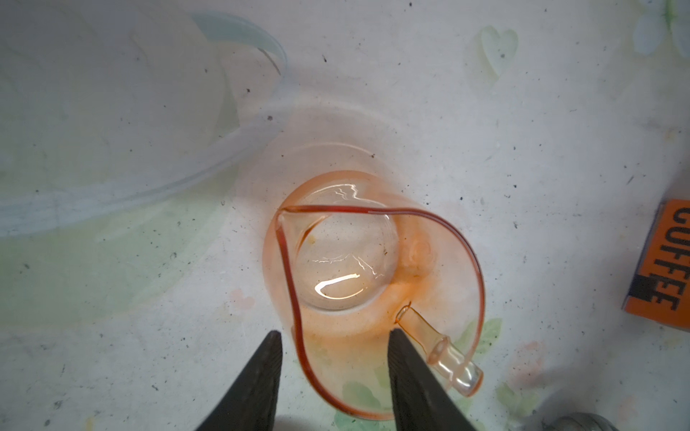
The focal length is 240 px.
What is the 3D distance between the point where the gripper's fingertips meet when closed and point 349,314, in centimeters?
8.5

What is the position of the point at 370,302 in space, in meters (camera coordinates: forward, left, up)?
(0.179, -0.025, -0.066)

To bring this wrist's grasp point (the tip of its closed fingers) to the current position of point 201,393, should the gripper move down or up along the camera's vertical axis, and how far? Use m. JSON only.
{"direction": "down", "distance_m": 0.065}

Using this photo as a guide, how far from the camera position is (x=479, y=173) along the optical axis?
0.19 meters

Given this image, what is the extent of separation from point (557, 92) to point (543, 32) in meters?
0.05

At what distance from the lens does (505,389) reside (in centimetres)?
21.9

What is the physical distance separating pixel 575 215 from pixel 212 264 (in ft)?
0.99

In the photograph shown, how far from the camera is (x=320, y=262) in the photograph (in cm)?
16.8

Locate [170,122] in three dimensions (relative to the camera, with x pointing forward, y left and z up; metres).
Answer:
(0.144, 0.098, 0.047)

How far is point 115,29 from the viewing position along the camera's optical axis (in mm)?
134

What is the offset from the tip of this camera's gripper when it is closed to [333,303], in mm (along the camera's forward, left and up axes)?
(78, 1, -13)

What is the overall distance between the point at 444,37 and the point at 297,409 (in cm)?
27.5

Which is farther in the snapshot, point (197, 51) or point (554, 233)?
point (554, 233)

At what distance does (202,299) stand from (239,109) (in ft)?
0.38

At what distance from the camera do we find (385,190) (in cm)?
17.6

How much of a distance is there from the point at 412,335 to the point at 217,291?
0.476 feet

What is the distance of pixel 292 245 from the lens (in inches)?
6.43

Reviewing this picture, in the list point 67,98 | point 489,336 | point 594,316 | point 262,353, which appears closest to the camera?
point 262,353

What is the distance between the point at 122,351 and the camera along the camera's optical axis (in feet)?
0.49

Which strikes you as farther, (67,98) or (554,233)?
(554,233)

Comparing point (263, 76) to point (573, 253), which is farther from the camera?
point (573, 253)

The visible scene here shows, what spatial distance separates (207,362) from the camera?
6.32 inches

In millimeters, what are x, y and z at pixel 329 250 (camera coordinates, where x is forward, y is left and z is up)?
(168, 5, -28)

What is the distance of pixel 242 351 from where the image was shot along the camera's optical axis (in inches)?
6.47

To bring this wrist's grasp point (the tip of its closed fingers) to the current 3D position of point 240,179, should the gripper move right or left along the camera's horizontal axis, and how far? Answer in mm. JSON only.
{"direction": "left", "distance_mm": 60}

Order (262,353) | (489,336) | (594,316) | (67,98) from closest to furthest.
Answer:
(262,353) → (67,98) → (489,336) → (594,316)

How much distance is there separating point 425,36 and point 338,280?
0.569ft
